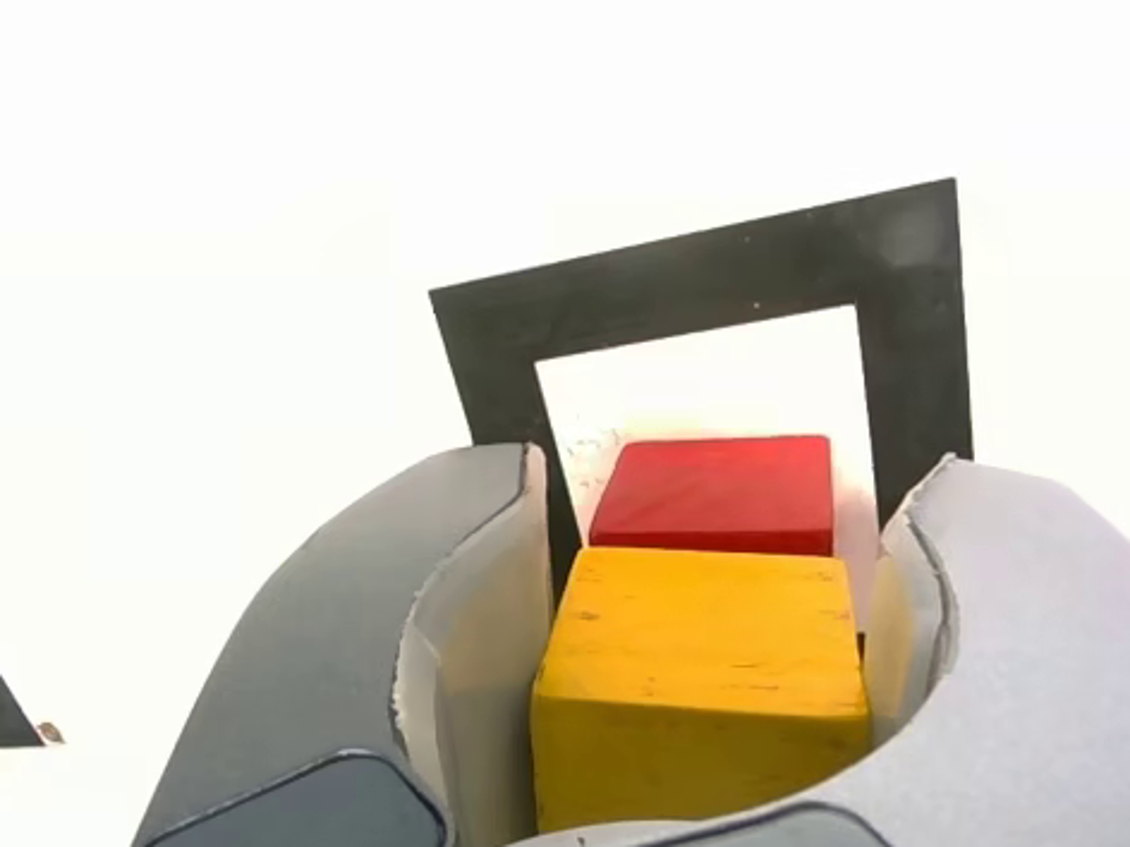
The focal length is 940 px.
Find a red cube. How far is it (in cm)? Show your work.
Pixel: (752, 496)
Opposite edges: (604, 495), (831, 495)
Size in the image = 831 - 604 = 227 px
Real size ≈ 3.9 cm
Depth = focal length · real size / size in the image = 940 · 3.9 / 227 = 16.1 cm
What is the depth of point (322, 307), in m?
0.194
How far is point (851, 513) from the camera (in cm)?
18.6
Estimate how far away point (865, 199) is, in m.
0.158
